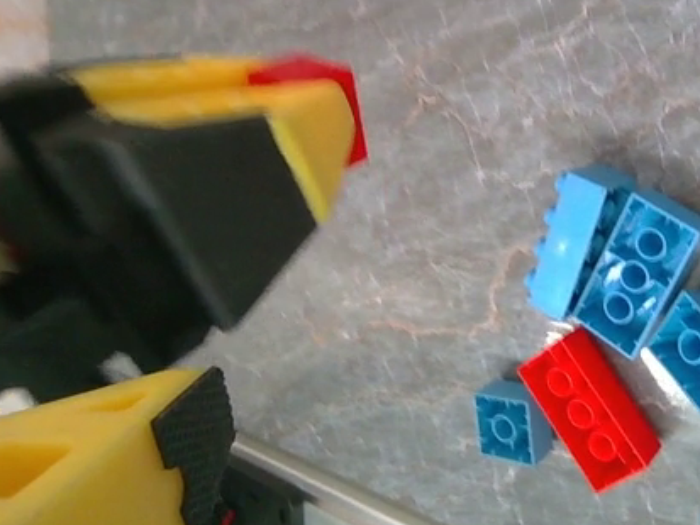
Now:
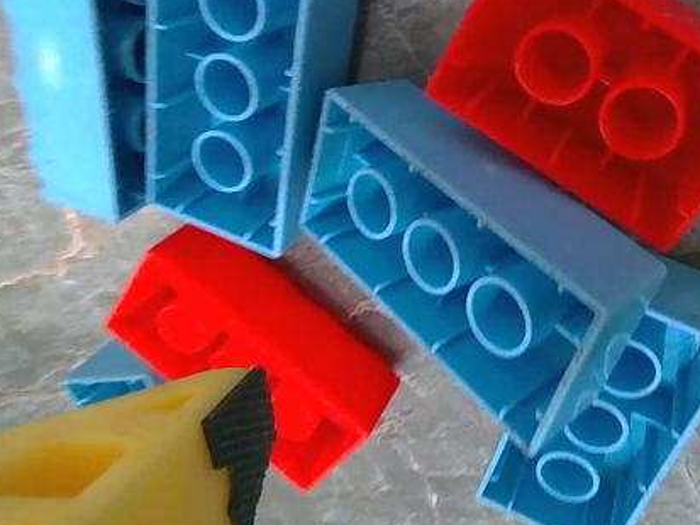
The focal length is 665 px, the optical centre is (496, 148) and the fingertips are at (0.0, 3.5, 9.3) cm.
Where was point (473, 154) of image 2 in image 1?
out of view
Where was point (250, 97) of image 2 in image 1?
[644, 283]
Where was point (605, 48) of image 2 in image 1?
out of view
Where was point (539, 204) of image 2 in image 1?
out of view
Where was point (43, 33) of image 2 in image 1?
[563, 235]
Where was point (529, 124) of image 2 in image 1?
out of view
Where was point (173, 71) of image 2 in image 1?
[608, 263]
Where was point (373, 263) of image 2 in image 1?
[684, 374]
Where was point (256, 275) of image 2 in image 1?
[600, 366]
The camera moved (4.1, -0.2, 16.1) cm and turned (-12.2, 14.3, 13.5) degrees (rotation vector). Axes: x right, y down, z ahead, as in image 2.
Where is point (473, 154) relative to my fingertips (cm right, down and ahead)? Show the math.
In image 1: out of view, so can't triangulate
Estimated depth ≈ 11.2 cm
Right of the camera = (x − centre x) × depth / focal length = (473 − 496) × 11.2 / 665 = -0.4 cm
Down from the camera = (y − centre y) × depth / focal length = (154 − 148) × 11.2 / 665 = 0.1 cm
Offset = (right, down, depth) − fingertips = (-0.4, 0.1, 11.2) − (0.0, 3.5, 9.3) = (-0.4, -3.4, 1.9) cm
Would the fingertips close on that exact spot? no
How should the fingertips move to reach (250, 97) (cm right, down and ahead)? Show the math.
In image 1: (644, 283)
Lens distortion: small
With the camera's turn undone = (644, 283) rotated by (12.2, -14.3, -13.5) degrees = (485, 121)
Shift in x = 485 − 250 = 235 px
Pixels from centre = 485 − 496 = -11 px
Depth = (focal length × move right − pixels from centre × move ahead) / shift = (665 × 4.1 − (-11) × 16.1) / 235 = (2726.5 − (-177.1)) / 235 = 2903.6 / 235 = 12.4 cm
Right of the camera = (x − centre x) × depth / focal length = (250 − 496) × 12.4 / 665 = -4.6 cm
Down from the camera = (y − centre y) × depth / focal length = (97 − 148) × 12.4 / 665 = -1.0 cm
Offset = (right, down, depth) − fingertips = (-4.6, -1.0, 12.4) − (0.0, 3.5, 9.3) = (-4.6, -4.5, 3.1) cm
Would the fingertips close on that exact spot? no
